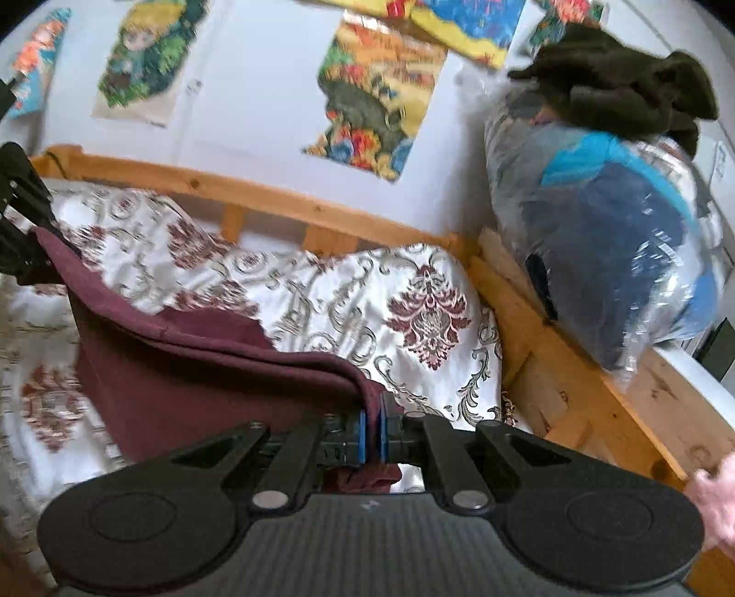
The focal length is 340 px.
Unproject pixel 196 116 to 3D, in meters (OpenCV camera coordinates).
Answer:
(-0.411, -0.476, 0.616)

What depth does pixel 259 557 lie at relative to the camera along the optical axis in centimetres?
4.1

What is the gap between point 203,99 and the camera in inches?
23.58

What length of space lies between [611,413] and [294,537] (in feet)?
1.41

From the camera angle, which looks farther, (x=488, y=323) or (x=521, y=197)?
(x=488, y=323)

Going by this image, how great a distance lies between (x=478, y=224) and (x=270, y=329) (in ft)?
1.95

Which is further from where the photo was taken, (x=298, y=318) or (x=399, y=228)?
(x=399, y=228)

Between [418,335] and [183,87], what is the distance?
773mm

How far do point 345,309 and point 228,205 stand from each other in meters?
0.36

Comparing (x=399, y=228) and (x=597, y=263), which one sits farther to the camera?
(x=399, y=228)

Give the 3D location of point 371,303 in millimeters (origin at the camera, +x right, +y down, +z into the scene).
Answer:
(-1, -28, 596)

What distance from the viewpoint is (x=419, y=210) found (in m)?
0.80

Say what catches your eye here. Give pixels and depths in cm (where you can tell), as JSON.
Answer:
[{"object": "dark fuzzy garment", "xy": [634, 87]}, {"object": "clear plastic bag", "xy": [611, 256]}, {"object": "bedspread", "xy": [413, 298], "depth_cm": 60.2}, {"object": "cloth", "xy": [192, 367]}]

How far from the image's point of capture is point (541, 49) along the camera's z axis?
464 millimetres

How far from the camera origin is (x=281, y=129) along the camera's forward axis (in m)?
0.67

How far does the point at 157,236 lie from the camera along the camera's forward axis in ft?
1.95

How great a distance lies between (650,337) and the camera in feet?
0.91

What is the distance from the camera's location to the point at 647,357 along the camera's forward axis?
12.92 inches
